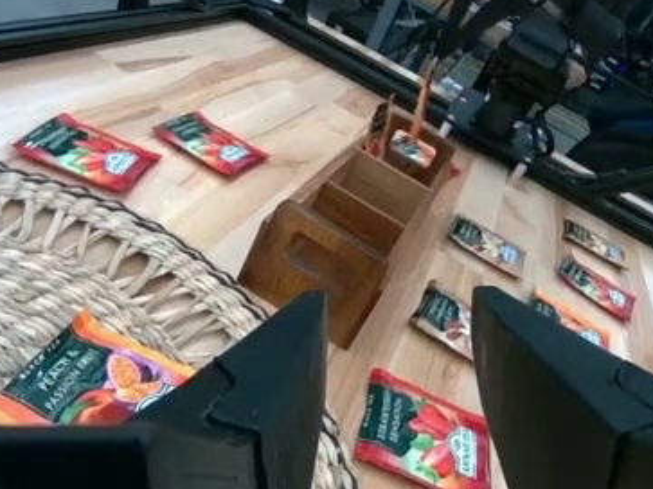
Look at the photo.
How far left/right must the TCP travel to sit in line with the red-orange tea sachet at (65,144)?
With respect to the gripper tips, the lateral displacement of the red-orange tea sachet at (65,144) is 19.8 centimeters to the left.
60 centimeters forward along the gripper axis — would that still leave it short of the red-orange tea sachet at (65,144)?
No.
